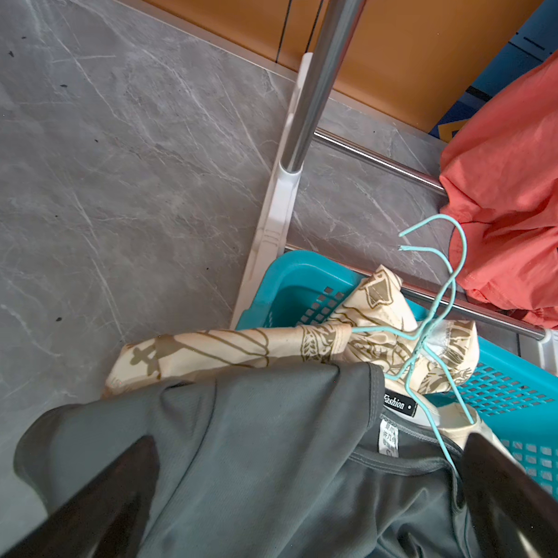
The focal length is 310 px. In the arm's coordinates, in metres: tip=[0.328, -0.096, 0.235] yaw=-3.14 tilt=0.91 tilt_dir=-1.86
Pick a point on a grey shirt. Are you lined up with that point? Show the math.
Grey shirt: at (262, 459)
Where the gripper would land if lowered vertically: (253, 432)
Gap right in the picture ≈ 0.008 m
Gap up in the picture ≈ -0.015 m
Picture right, in the arm's axes = (cos(yaw), sin(yaw)) = (cos(-3.14), sin(-3.14)) = (-1.000, -0.002)
Picture up, in the arm's axes = (-sin(yaw), cos(yaw)) = (0.002, -1.000)
Move = gap right · picture right + gap up · picture up = 0.008 · (-1.000, -0.002) + (-0.015) · (0.002, -1.000) = (-0.008, 0.015) m
Goal = tip + move = (0.328, -0.096) + (-0.008, 0.015) = (0.320, -0.081) m
Distance to move = √((-0.008)² + 0.015²) = 0.017 m
Lined up (within 0.02 m)? 0.017 < 0.02, so yes
